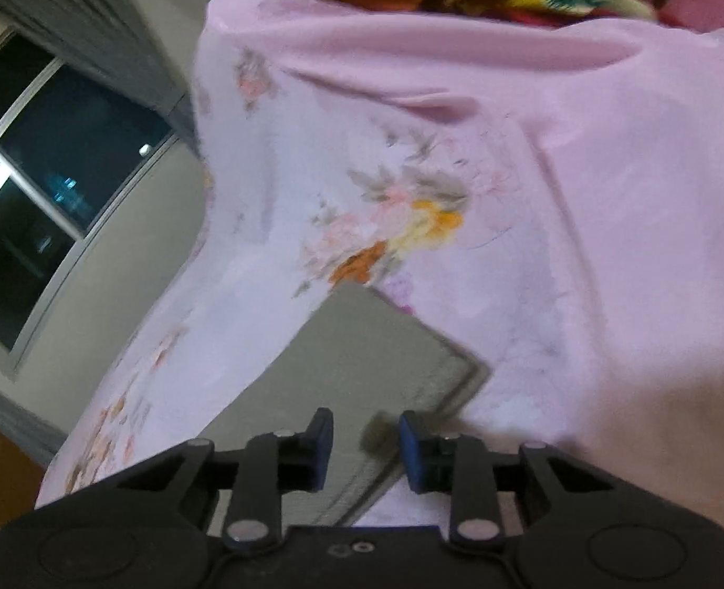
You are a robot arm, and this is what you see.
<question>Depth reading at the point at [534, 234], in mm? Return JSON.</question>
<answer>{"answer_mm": 233}</answer>
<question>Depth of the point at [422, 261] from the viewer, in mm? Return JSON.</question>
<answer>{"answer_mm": 286}</answer>
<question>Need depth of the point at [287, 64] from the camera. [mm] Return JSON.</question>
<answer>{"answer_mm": 359}</answer>
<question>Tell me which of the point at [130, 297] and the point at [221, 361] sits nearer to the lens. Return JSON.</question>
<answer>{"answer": "point at [221, 361]"}</answer>
